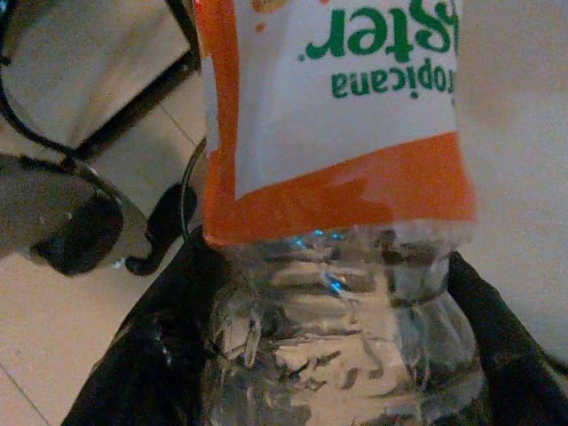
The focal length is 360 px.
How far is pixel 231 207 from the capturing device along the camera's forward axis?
6.6cm

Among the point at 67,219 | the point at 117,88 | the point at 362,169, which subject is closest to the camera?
the point at 362,169

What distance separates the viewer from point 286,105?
0.06 meters

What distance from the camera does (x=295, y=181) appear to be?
6.0 centimetres

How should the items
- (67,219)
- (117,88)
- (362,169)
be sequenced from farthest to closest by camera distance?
1. (117,88)
2. (67,219)
3. (362,169)

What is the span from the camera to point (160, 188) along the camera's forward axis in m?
0.66

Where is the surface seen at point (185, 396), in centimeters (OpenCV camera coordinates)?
(-1.8, 3.4, 6.5)

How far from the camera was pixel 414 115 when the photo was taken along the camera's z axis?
61 millimetres

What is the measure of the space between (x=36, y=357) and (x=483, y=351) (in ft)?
2.63

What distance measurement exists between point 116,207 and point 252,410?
1.205 ft

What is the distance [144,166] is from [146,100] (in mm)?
119

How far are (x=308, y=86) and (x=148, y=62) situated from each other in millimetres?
674

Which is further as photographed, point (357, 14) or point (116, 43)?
point (116, 43)

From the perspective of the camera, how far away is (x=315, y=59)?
0.06 m

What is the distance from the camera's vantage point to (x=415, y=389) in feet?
0.20

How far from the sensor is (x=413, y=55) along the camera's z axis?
6.1cm

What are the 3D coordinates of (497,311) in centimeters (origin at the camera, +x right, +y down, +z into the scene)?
(3.9, 1.9, 6.6)

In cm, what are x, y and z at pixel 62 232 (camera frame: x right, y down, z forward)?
(-19.7, 2.1, 31.9)

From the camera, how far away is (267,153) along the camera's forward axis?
0.06 metres

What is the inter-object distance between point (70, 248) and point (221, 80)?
0.32 m

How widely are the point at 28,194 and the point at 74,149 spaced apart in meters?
0.43

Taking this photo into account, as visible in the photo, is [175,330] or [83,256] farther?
[83,256]
